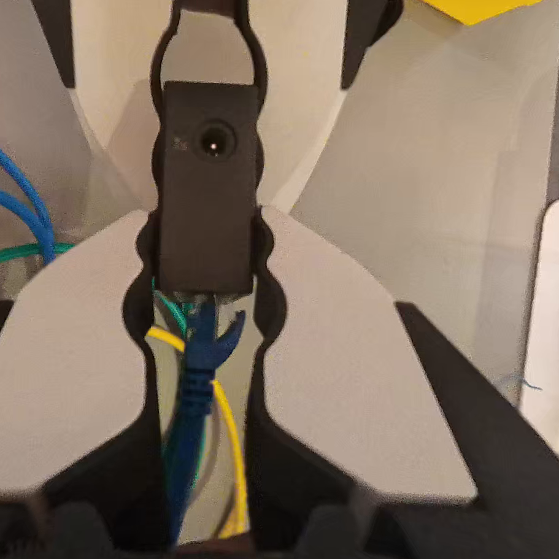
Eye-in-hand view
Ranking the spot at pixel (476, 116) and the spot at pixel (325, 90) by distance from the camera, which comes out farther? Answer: the spot at pixel (476, 116)
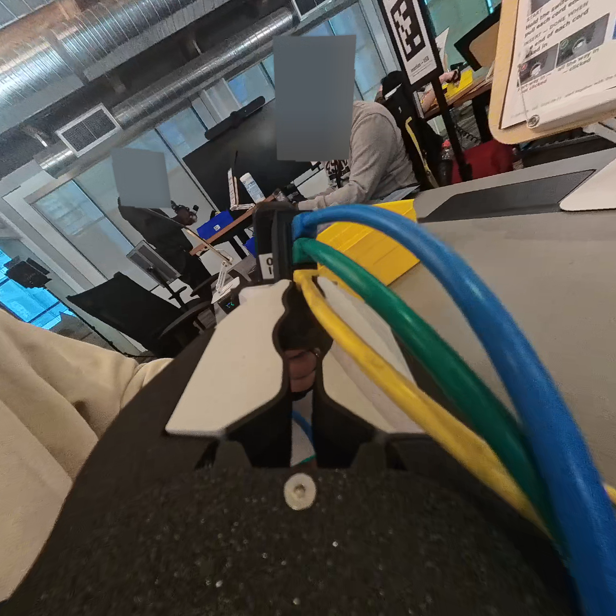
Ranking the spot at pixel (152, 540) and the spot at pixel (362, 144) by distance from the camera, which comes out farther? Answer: the spot at pixel (362, 144)
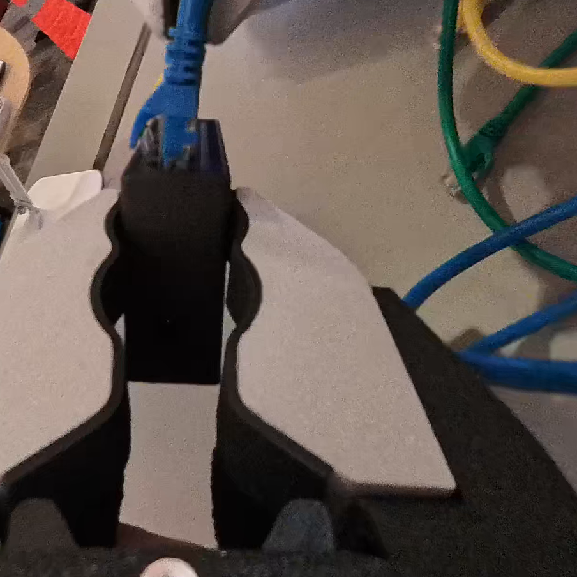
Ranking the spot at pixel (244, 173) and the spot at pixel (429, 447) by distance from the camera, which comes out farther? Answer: the spot at pixel (244, 173)
